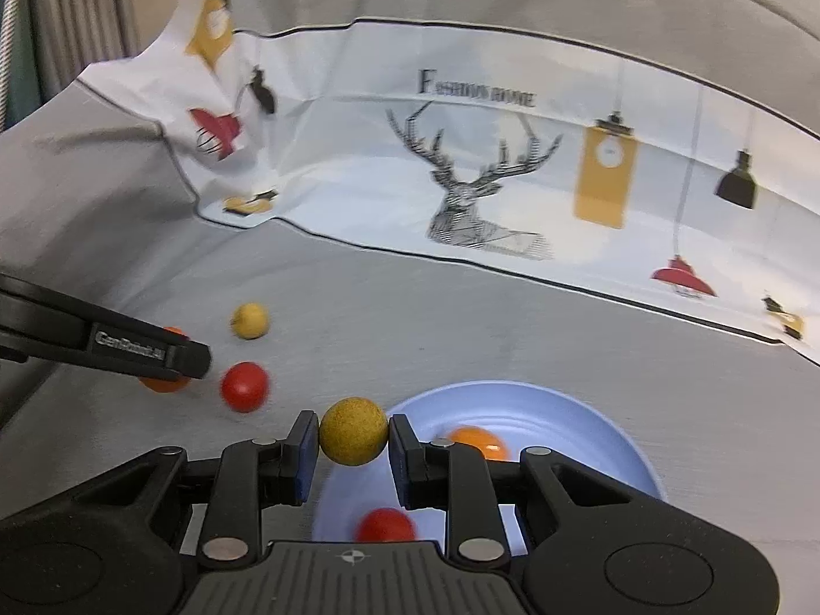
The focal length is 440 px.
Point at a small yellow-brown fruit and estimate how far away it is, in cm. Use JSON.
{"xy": [354, 423], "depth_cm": 13.6}
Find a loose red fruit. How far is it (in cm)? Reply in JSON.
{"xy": [244, 387], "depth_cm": 26.9}
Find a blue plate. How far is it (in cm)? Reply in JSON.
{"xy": [579, 414], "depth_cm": 24.2}
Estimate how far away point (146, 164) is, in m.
0.35
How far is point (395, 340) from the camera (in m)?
0.32
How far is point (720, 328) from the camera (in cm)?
30.3
